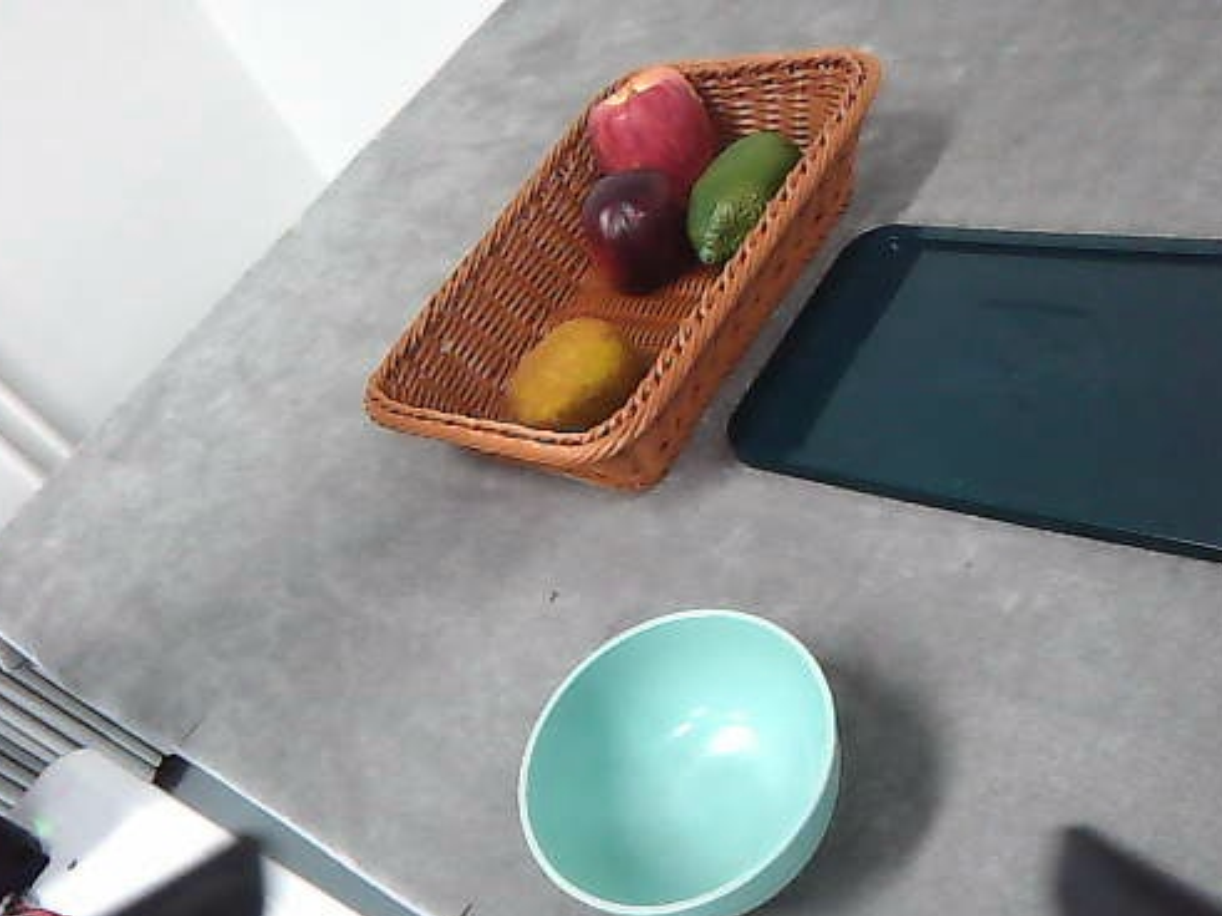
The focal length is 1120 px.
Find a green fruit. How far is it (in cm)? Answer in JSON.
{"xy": [740, 195], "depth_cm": 57.8}
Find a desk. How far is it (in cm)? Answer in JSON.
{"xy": [344, 546], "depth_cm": 63.4}
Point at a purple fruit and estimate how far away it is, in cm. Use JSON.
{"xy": [633, 225], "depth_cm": 59.9}
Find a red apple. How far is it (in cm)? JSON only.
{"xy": [655, 120], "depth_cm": 62.6}
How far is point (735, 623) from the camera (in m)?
0.424
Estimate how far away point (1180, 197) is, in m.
0.529
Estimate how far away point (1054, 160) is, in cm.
58.1
